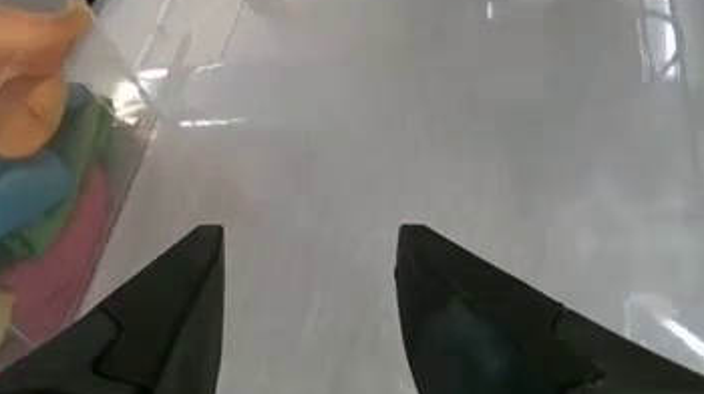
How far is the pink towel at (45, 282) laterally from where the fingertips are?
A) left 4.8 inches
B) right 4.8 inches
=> A
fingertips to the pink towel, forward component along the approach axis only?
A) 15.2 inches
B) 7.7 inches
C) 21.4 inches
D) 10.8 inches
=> B
